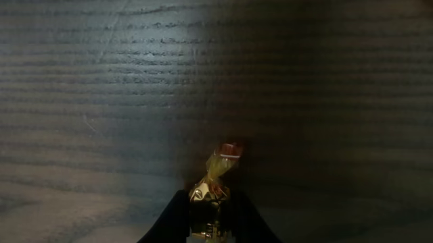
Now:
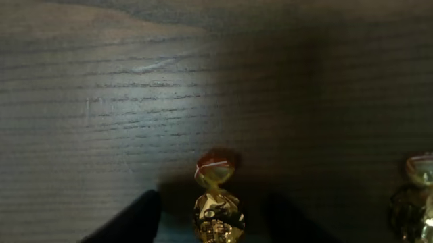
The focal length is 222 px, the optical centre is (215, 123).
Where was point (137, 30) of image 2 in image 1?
out of view
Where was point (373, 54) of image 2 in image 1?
out of view
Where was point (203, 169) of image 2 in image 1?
moved
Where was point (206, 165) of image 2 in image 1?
moved
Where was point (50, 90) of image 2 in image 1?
out of view
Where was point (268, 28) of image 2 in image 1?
out of view
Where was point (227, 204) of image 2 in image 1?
moved
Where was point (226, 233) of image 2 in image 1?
moved
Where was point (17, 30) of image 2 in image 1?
out of view
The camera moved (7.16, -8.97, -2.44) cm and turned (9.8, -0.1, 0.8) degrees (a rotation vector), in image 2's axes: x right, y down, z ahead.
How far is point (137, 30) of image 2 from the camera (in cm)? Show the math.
Same point in image 1: out of view, so can't triangulate
Depth by eye ≈ 9.2 cm
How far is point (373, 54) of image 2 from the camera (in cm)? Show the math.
Same point in image 1: out of view, so can't triangulate
Depth by eye ≈ 8.8 cm
